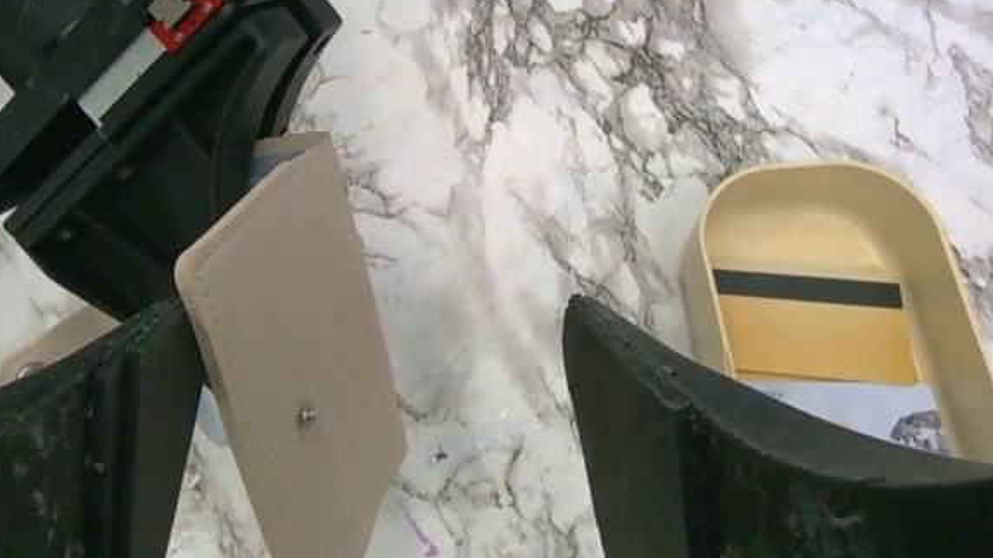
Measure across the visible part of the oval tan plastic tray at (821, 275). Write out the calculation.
Actual span ≈ 8.8 cm
Edge pixels: (846, 381), (914, 191)
Apparent span = √((914 - 846)² + (381 - 191)²) = 202 px
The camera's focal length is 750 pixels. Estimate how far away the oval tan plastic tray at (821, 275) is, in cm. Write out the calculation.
Distance from the camera = focal length × actual span / apparent span = 750 × 8.8 / 202 = 32.7 cm
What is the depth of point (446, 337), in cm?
35.9
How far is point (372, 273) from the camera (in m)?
0.376
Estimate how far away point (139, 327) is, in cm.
12.4
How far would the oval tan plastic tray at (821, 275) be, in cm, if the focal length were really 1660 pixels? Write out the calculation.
Distance from the camera = focal length × actual span / apparent span = 1660 × 8.8 / 202 = 72.3 cm
